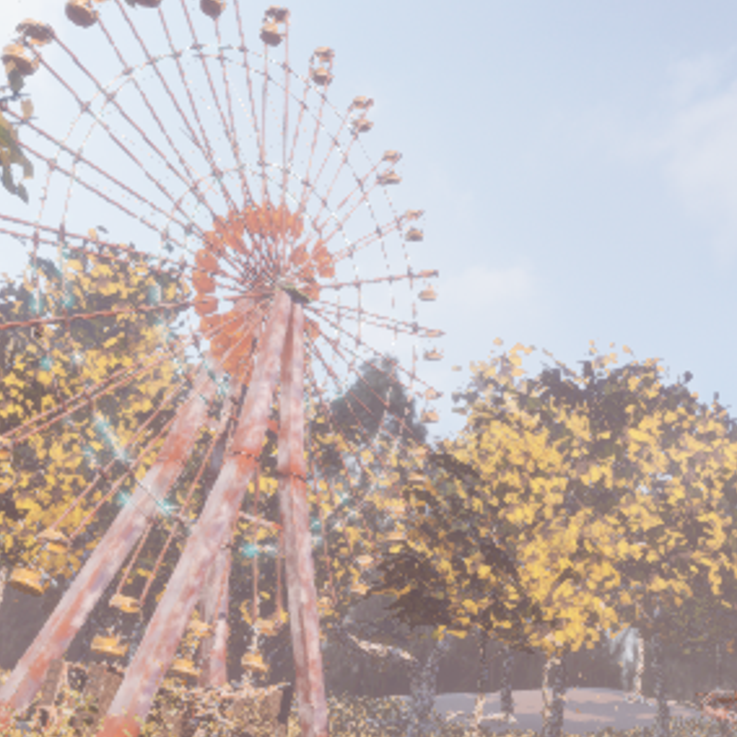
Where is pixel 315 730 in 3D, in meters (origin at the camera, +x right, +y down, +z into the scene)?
(-2.45, 20.11, 50.66)

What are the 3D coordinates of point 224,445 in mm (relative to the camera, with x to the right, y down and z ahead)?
(-8742, 4517, 56270)

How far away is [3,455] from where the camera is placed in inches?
1653

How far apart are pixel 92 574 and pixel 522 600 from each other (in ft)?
76.2

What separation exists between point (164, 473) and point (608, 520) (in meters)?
30.1

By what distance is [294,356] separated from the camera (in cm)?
5495

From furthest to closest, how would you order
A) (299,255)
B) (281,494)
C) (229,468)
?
1. (299,255)
2. (281,494)
3. (229,468)

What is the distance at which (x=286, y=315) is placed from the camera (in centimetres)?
5493

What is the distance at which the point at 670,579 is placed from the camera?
61.8 metres

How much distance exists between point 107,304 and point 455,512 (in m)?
45.1

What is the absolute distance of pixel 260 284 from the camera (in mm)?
55183

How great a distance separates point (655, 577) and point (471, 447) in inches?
886

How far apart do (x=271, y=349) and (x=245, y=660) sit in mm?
18536

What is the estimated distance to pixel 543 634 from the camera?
163 feet

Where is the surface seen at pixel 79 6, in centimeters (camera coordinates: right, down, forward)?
(-1546, -2004, 4591)

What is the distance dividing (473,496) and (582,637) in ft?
33.2

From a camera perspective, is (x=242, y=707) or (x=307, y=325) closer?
(x=242, y=707)

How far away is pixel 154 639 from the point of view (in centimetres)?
4278

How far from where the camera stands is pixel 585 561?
161 ft

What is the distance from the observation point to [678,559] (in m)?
60.9

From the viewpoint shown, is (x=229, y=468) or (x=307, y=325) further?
(x=307, y=325)

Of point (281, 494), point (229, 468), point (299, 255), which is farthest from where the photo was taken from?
point (299, 255)
